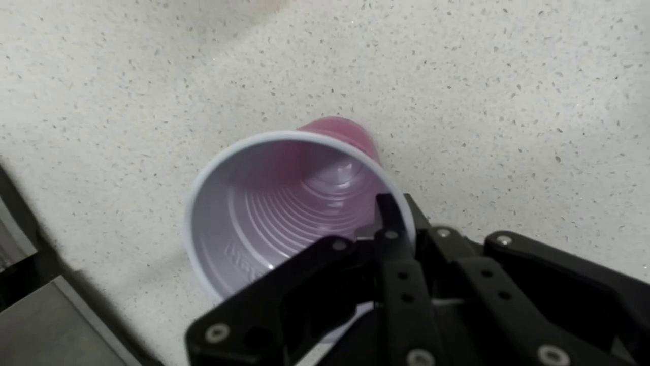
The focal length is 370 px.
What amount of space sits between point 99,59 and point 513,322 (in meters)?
0.292

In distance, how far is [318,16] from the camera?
23.5 cm

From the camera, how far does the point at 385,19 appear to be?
0.757ft

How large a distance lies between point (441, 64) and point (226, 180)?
0.501ft

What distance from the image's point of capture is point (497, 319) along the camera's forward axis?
8.0 cm

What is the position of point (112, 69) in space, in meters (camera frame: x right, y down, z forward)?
(-0.150, -0.079, 0.261)

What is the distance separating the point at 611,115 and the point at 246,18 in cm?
23.8

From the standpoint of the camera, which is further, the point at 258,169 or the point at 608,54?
the point at 608,54

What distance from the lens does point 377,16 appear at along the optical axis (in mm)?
231

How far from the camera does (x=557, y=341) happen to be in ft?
0.237

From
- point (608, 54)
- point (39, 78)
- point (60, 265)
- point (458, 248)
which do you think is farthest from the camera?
point (60, 265)

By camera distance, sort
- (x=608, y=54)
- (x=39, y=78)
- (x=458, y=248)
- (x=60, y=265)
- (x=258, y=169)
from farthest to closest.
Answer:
(x=60, y=265) > (x=39, y=78) > (x=608, y=54) > (x=258, y=169) > (x=458, y=248)

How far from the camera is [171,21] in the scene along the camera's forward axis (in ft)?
0.806

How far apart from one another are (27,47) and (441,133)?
294mm

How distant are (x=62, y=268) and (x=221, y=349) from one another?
12.19 inches

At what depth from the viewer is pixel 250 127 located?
26.3cm

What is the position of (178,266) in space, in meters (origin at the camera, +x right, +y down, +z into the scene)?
(-0.124, 0.070, 0.311)

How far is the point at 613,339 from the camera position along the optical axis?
0.305 ft

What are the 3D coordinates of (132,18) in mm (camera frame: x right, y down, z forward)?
(-129, -110, 248)

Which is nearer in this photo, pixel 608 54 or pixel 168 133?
pixel 608 54

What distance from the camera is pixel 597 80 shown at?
22.7 cm

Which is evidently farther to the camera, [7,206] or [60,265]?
[60,265]

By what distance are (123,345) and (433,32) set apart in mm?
338
